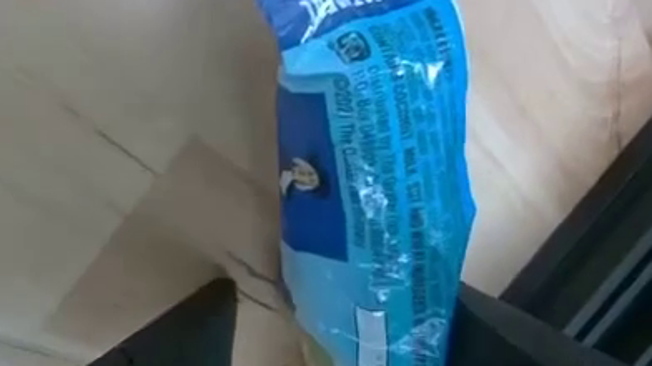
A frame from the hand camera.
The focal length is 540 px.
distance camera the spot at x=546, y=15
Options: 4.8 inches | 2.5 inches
4.8 inches
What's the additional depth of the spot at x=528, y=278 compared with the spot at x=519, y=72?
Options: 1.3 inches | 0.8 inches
1.3 inches
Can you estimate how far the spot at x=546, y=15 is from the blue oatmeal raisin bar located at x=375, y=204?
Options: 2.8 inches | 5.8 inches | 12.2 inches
2.8 inches
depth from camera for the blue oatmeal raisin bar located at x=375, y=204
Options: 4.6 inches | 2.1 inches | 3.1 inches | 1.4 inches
3.1 inches
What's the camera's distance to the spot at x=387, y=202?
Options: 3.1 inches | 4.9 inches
3.1 inches
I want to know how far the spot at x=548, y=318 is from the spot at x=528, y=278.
0.5 inches
